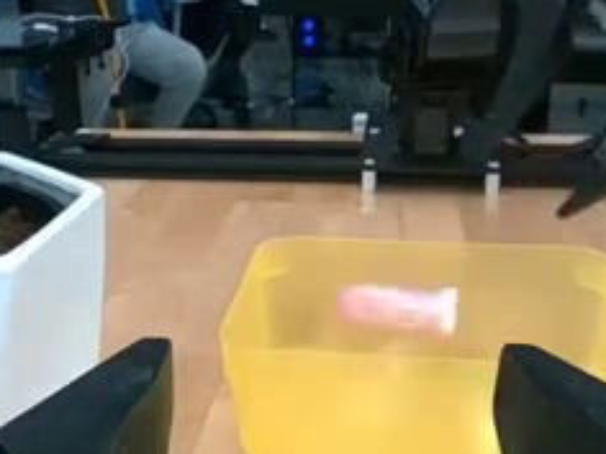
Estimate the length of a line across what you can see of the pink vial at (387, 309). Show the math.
Physical span: about 6.6 cm
Edges: (337, 307), (455, 312)
Apparent span = sqrt((455 - 337)^2 + (312 - 307)^2) = 118 px
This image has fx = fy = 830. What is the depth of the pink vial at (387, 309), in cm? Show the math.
Depth = focal length * physical span / apparent span = 830 * 6.6 / 118 = 46.4 cm
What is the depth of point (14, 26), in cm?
205.9
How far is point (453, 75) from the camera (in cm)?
70.4
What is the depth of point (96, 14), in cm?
241.7
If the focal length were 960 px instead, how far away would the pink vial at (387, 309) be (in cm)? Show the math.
Depth = focal length * physical span / apparent span = 960 * 6.6 / 118 = 53.7 cm
